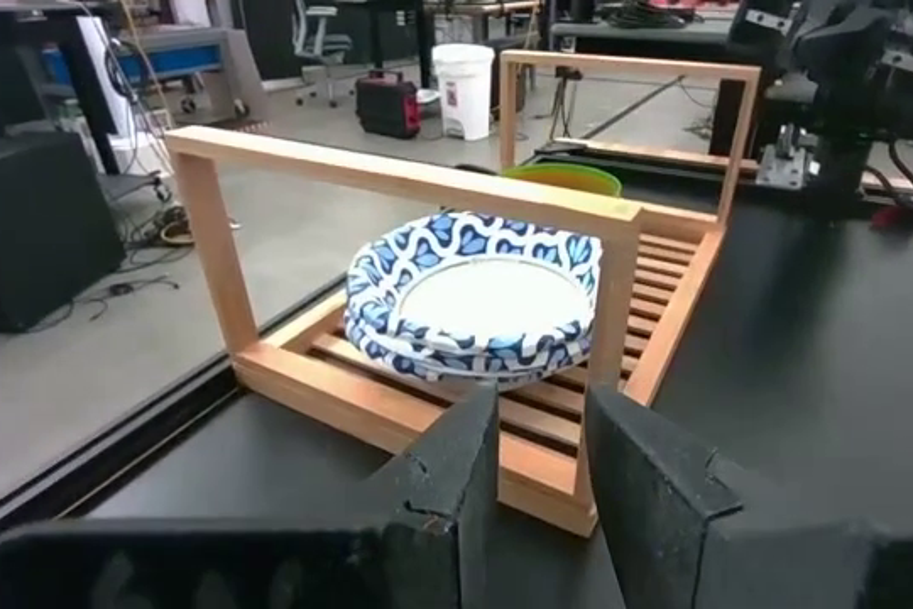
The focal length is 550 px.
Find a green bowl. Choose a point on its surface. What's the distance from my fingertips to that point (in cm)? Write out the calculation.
Where the fingertips would meet: at (544, 405), depth ≈ 11.0 cm
Green bowl: at (587, 176), depth ≈ 53.1 cm
Ahead = object depth − fingertip depth = 53.1 − 11.0 = 42.1 cm
Right of the fingertips ≈ 8.1 cm
Down from the fingertips ≈ -14.8 cm
Distance = √(ahead² + right² + down²) = √(42.1² + 8.1² + (-14.8)²) = 45.4 cm
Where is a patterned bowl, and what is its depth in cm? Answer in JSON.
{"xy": [472, 285], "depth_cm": 42.1}
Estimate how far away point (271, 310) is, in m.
2.136
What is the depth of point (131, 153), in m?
3.154
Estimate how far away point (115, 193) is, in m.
2.910
